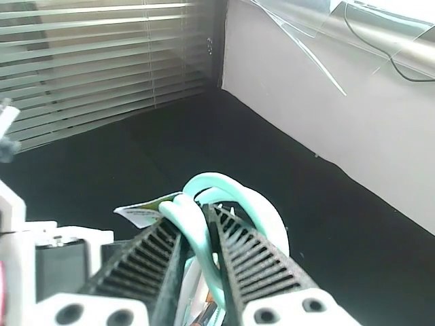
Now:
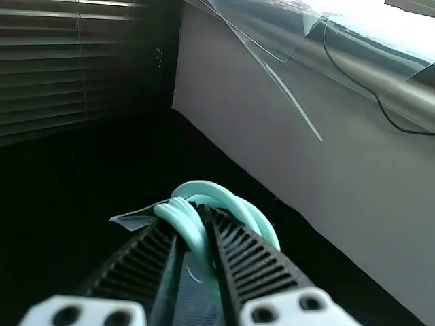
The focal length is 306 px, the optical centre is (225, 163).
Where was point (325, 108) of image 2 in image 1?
[352, 71]
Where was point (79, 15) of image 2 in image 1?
[148, 18]
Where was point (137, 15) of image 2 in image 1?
[189, 12]
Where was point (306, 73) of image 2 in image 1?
[334, 44]
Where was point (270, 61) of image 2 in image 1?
[302, 37]
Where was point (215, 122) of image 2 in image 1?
[259, 97]
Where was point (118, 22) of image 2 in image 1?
[176, 20]
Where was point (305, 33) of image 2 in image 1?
[330, 11]
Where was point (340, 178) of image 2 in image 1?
[369, 131]
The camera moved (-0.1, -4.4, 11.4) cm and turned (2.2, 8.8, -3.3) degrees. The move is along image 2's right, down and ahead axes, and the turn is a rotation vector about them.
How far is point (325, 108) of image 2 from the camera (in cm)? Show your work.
In image 1: (352, 71)
Lens distortion: small
Without the rotation = (352, 71) rotated by (-2.2, -8.8, 3.3) degrees = (303, 94)
Disparity in x = 303 − 325 = -22 px
Pixels from centre = 303 − 225 = 78 px
Depth = (focal length × move right − pixels from centre × move ahead) ÷ disparity = (306 × (-0.1) − 78 × 11.4) ÷ (-22) = (-30.6 − 889.2) ÷ (-22) = -919.8 ÷ (-22) = 41.8 cm
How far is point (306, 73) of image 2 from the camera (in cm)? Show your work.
In image 1: (334, 44)
Lens distortion: small
Without the rotation = (334, 44) rotated by (-2.2, -8.8, 3.3) degrees = (288, 67)
Disparity in x = 288 − 306 = -18 px
Pixels from centre = 288 − 225 = 63 px
Depth = (focal length × move right − pixels from centre × move ahead) ÷ disparity = (306 × (-0.1) − 63 × 11.4) ÷ (-18) = (-30.6 − 718.2) ÷ (-18) = -748.8 ÷ (-18) = 41.6 cm
